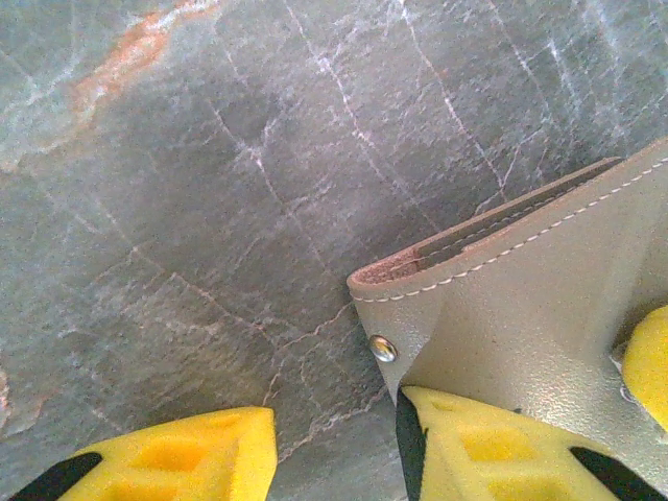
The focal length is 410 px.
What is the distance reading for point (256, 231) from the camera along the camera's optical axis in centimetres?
8.0

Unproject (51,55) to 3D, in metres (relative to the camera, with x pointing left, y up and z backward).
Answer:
(0.044, 0.031, -0.065)

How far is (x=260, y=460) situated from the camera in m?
0.082

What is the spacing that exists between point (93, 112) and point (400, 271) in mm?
63

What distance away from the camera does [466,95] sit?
0.084m

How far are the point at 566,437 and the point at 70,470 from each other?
7.7 cm

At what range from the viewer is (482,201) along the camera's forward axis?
0.092 m

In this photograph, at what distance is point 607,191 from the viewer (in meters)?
0.077

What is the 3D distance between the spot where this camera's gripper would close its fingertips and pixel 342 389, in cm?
0.4

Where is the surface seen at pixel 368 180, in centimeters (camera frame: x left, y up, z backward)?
(-0.8, 1.4, -8.3)

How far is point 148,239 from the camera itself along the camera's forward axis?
75mm

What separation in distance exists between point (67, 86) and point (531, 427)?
0.312 feet

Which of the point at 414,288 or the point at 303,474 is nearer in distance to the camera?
the point at 414,288

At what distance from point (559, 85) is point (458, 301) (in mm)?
55

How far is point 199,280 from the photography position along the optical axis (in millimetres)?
79

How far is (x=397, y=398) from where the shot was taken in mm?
92

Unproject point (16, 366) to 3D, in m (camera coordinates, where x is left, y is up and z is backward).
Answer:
(0.057, -0.021, -0.075)

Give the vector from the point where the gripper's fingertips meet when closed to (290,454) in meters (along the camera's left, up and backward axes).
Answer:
(0.010, -0.012, -0.001)

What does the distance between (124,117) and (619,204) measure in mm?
92

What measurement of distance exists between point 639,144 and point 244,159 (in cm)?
9.4

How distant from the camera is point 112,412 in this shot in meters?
0.081

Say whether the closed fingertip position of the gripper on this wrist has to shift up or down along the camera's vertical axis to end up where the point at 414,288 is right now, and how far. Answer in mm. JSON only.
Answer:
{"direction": "up", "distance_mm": 28}

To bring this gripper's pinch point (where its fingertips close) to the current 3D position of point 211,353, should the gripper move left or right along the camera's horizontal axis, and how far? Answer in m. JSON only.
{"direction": "left", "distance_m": 0.025}

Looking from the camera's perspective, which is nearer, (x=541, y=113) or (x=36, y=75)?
(x=36, y=75)
